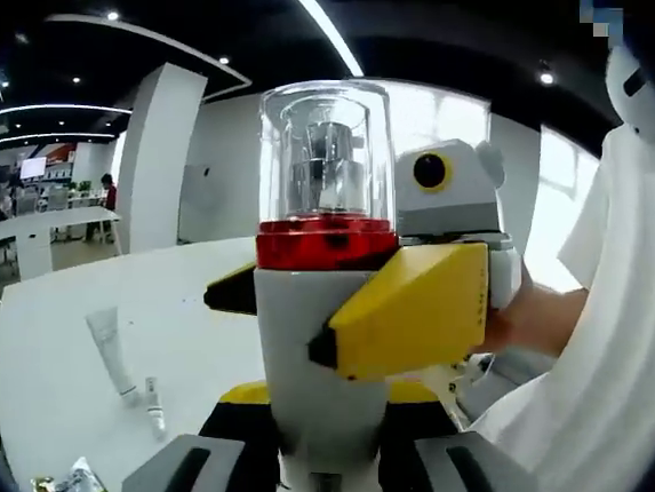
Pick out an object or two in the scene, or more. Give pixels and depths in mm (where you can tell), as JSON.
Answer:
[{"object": "white pump bottle", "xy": [303, 391], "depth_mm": 58}, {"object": "white table", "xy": [49, 323]}, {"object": "white tube", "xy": [112, 351]}, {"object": "white shirt", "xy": [620, 358]}, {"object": "thin smaller tube", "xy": [153, 405], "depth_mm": 241}]

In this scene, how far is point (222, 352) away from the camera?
0.46 meters

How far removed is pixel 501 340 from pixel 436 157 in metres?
0.13

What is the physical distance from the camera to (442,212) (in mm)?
132

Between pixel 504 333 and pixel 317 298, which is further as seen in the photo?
pixel 504 333

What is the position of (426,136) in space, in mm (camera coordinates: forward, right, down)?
(2247, 1056, -1187)

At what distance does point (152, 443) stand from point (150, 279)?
2.149 ft

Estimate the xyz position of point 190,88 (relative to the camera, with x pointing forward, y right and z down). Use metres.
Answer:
(2.056, -1.577, -1.902)

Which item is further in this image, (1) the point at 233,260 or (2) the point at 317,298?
(1) the point at 233,260

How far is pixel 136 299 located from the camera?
1.810 feet

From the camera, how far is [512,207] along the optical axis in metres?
1.99

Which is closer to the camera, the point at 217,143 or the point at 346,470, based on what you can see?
the point at 346,470

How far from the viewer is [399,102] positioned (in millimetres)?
2290

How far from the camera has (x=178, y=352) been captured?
0.41 m

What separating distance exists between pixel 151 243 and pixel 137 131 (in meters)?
1.33

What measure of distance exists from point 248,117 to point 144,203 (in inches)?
67.24

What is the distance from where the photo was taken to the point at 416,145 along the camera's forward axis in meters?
2.29

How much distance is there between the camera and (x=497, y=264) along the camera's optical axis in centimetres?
6.8
